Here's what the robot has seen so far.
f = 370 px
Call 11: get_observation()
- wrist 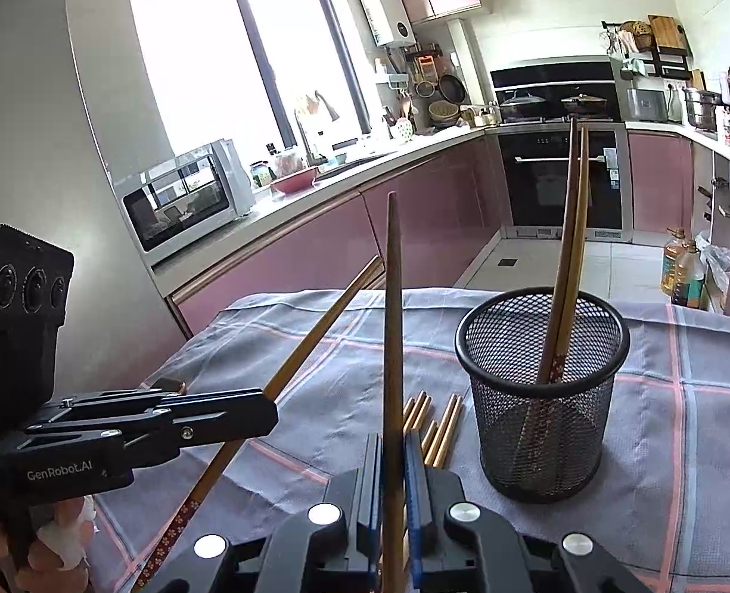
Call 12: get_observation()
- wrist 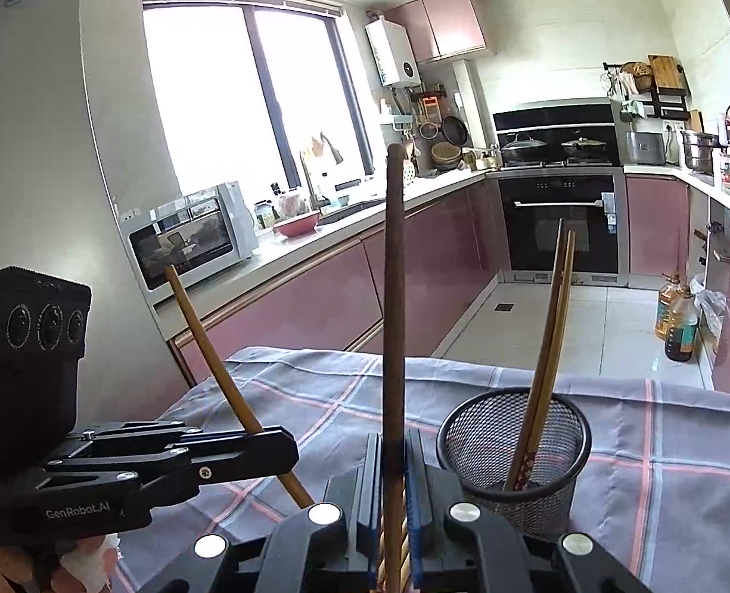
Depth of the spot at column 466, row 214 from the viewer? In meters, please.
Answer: 1.995 meters
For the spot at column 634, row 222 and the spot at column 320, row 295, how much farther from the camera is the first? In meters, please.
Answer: 0.637 meters
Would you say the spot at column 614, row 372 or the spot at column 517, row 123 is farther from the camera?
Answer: the spot at column 517, row 123
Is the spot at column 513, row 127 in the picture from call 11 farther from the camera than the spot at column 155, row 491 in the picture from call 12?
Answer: yes
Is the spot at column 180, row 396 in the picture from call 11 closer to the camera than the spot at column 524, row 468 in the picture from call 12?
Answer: yes
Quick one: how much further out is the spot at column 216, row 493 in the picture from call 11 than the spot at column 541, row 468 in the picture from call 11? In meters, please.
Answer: 0.087 meters
